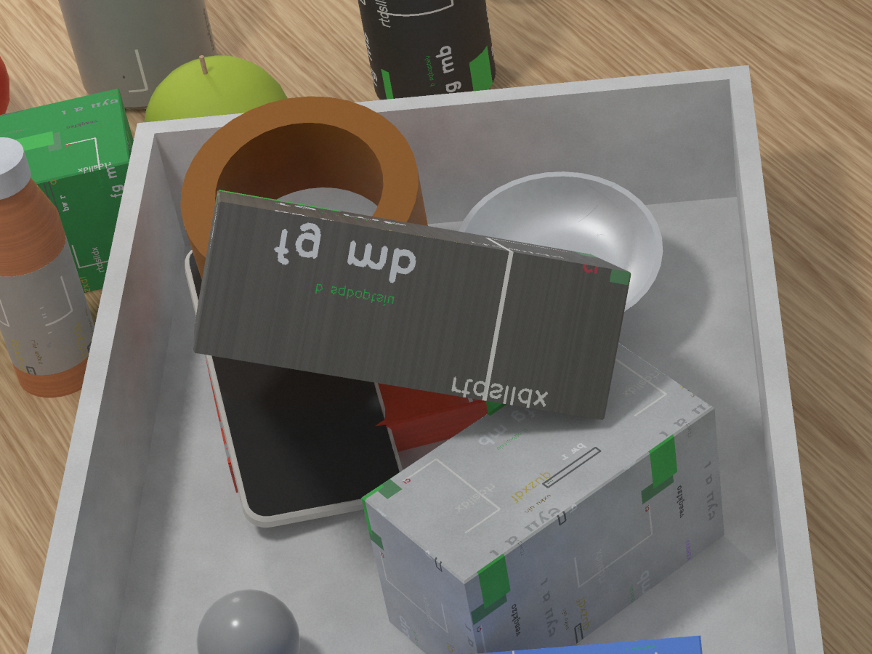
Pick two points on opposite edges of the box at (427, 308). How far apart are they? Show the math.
True size ≈ 16.7 cm
Edges: (203, 270), (618, 341)
Size in the image = sqrt((618 - 203)^2 + (341 - 270)^2) = 421 px
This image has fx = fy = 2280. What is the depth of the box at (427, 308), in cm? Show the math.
Depth = focal length * true size / size in the image = 2280 * 16.7 / 421 = 90.4 cm
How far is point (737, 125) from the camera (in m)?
1.058
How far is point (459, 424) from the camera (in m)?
1.028
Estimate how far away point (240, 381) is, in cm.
102.7
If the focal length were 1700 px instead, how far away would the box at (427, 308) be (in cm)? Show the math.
Depth = focal length * true size / size in the image = 1700 * 16.7 / 421 = 67.4 cm
